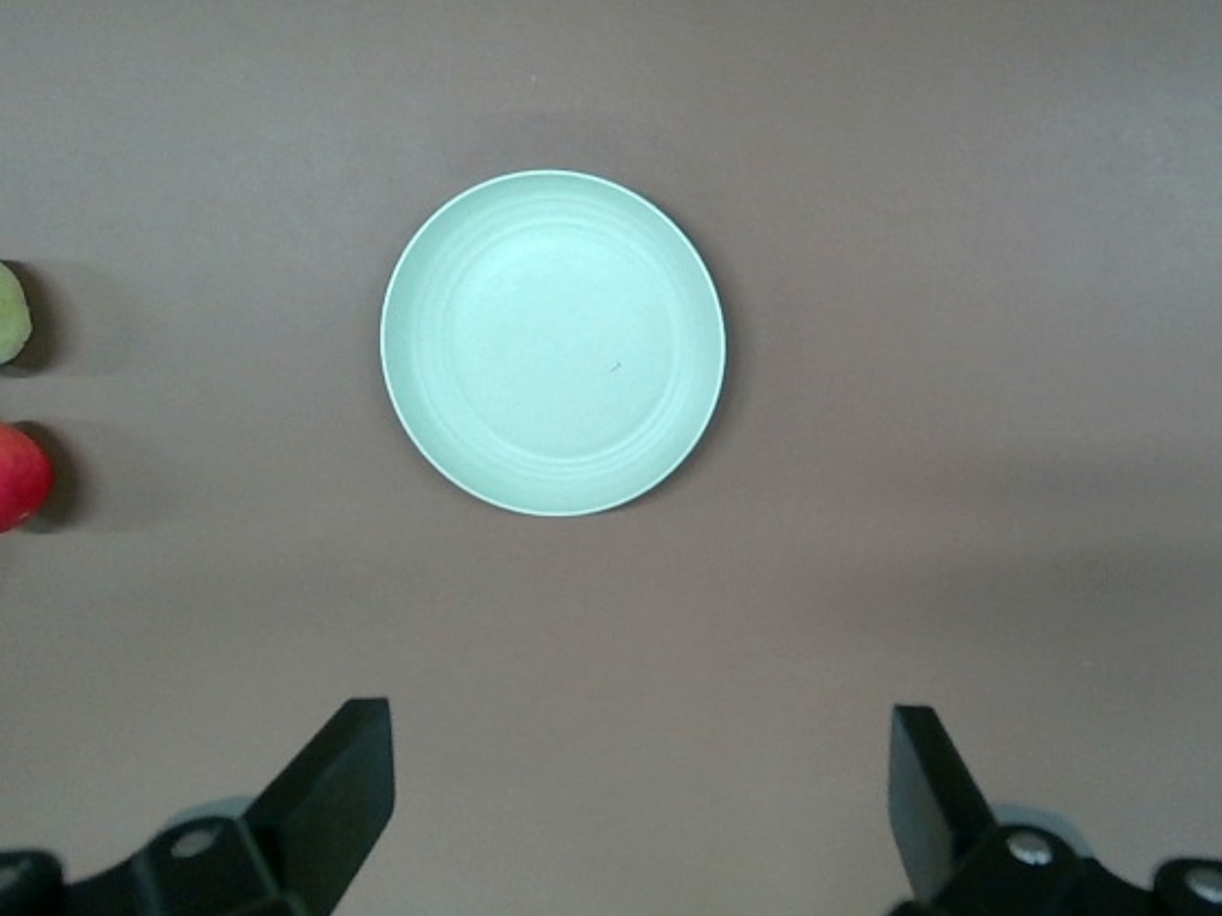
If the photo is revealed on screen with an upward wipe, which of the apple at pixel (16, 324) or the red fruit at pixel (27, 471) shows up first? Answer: the red fruit
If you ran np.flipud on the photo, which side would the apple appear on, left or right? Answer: left
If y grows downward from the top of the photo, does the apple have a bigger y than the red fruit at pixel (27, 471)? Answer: no
